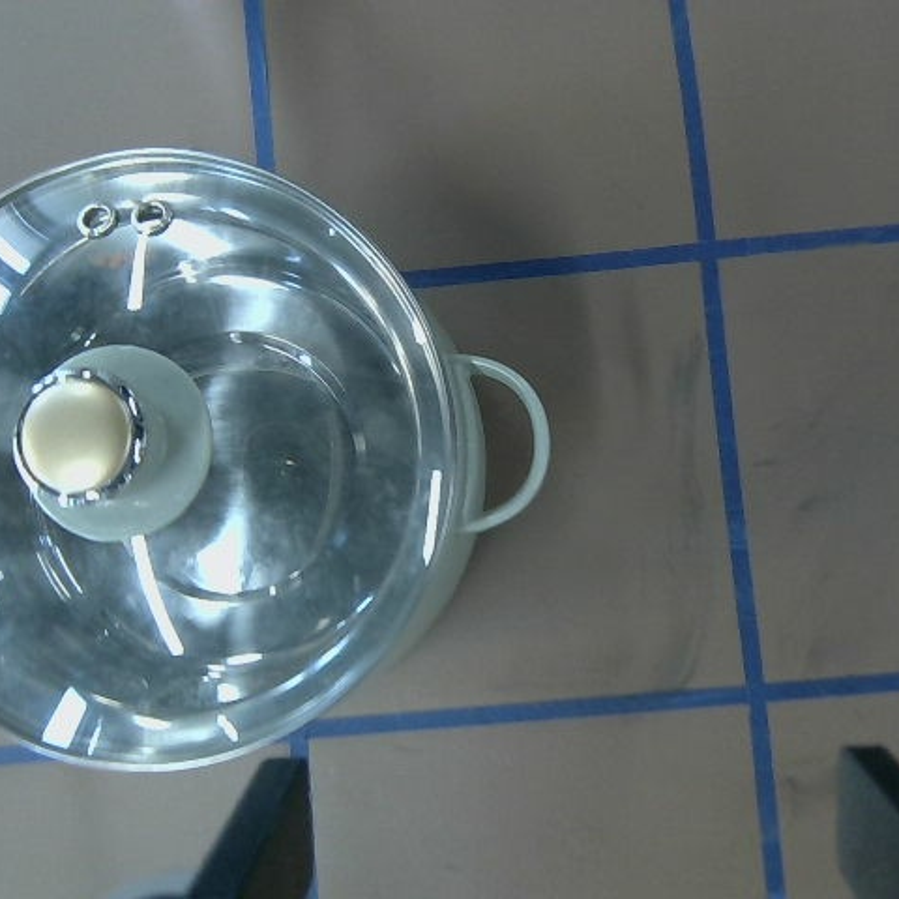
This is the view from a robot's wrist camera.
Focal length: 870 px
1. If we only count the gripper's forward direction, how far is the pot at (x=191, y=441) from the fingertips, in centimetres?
about 15.5 cm
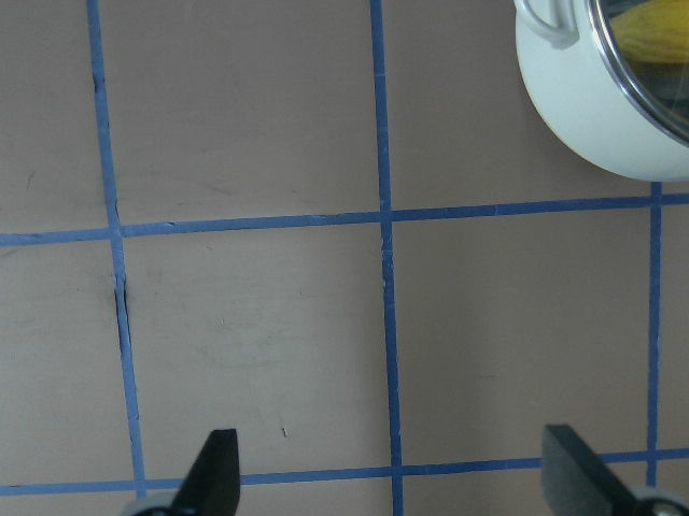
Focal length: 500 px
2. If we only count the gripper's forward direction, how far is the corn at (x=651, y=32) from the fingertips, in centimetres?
about 19.9 cm
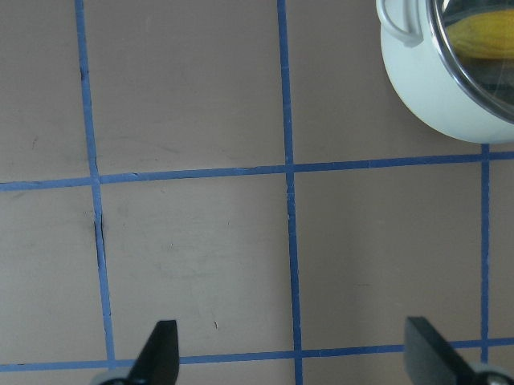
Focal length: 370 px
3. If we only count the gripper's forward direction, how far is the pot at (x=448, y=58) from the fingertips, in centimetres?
about 16.8 cm
